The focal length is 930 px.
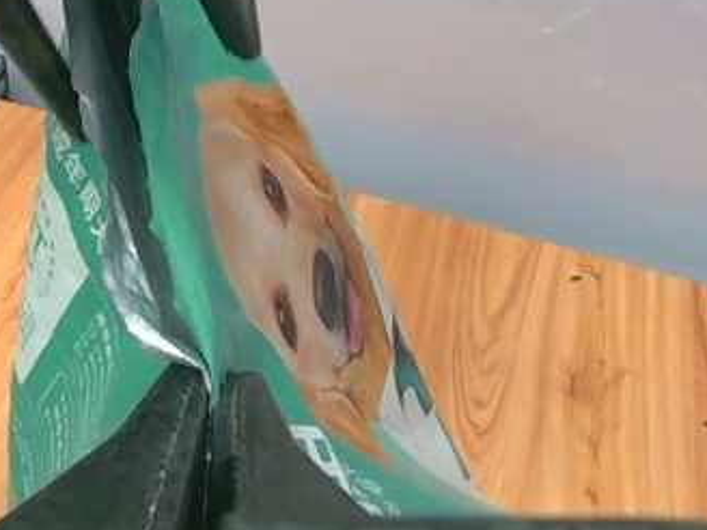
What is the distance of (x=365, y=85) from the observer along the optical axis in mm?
610

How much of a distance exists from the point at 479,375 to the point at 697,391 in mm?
132

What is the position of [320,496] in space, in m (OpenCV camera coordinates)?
(-0.003, 0.023, 0.091)

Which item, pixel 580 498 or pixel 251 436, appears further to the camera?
pixel 580 498

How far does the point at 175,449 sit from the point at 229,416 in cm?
1.5

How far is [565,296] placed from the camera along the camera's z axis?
0.605 meters

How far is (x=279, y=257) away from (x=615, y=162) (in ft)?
1.449

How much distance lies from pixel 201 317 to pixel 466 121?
1.607 ft

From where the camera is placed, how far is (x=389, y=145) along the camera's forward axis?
64.3cm

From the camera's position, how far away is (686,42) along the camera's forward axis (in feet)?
1.808

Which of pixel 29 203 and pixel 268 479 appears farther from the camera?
pixel 29 203

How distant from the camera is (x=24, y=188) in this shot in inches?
23.10

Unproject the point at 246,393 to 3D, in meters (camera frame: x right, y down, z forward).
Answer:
(-0.015, 0.018, 0.128)

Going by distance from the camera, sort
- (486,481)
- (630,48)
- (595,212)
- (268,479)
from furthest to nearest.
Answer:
1. (595,212)
2. (630,48)
3. (486,481)
4. (268,479)

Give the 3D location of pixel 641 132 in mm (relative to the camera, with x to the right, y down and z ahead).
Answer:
(177, -83, 599)

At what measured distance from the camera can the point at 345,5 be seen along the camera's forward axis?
57.1 centimetres

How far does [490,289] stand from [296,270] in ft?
1.242

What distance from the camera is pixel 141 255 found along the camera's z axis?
14.7 centimetres

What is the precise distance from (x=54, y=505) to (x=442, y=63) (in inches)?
20.92

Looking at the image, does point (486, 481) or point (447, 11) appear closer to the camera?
point (486, 481)

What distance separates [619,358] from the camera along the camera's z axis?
22.83 inches

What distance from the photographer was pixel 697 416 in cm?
56.3

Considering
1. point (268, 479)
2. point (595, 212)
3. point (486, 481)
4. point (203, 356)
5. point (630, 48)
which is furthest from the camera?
point (595, 212)
